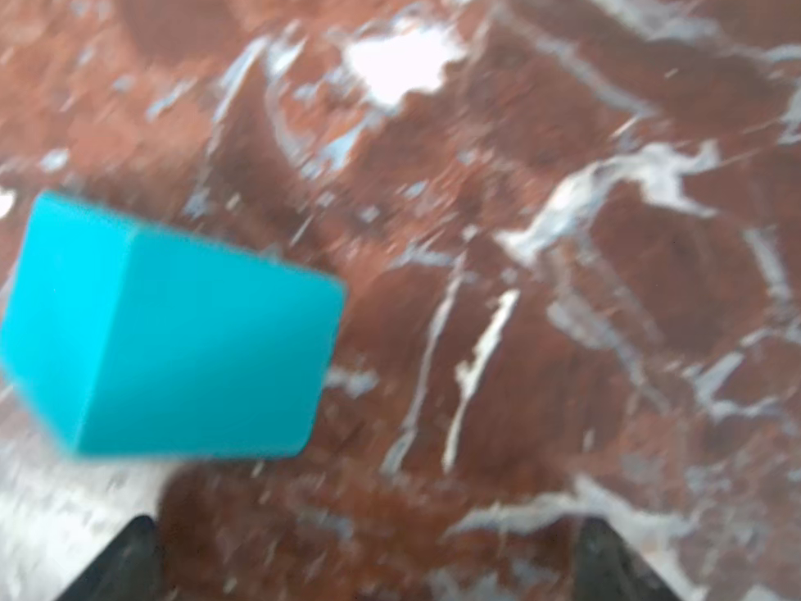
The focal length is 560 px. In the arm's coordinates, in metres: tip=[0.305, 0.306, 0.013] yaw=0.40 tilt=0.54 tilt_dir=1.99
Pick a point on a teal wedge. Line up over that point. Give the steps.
Teal wedge: at (165, 334)
Going straight down, the gripper lands at: (354, 530)
Error right in the picture ≈ -0.026 m
Error up in the picture ≈ 0.035 m
Picture right, in the arm's axes = (cos(yaw), sin(yaw)) = (cos(0.40), sin(0.40)) = (0.921, 0.389)
Picture up, in the arm's axes = (-sin(yaw), cos(yaw)) = (-0.389, 0.921)
Move = error right * picture right + error up * picture up = -0.026 * (0.921, 0.389) + 0.035 * (-0.389, 0.921) = (-0.038, 0.022) m
Goal = tip + move = (0.305, 0.306) + (-0.038, 0.022) = (0.267, 0.328) m
Distance to move = sqrt((-0.038)^2 + 0.022^2) = 0.044 m
Lined up before moving (within 0.02 m)? 0.044 >= 0.02, so no
